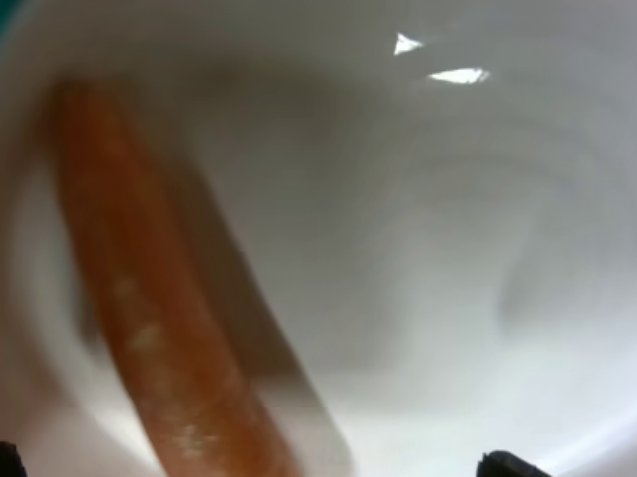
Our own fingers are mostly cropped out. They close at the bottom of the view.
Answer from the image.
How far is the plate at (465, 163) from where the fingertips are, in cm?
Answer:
roughly 6.9 centimetres
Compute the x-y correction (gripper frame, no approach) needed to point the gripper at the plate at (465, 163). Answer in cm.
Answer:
4.0 centimetres to the right, 5.0 centimetres up
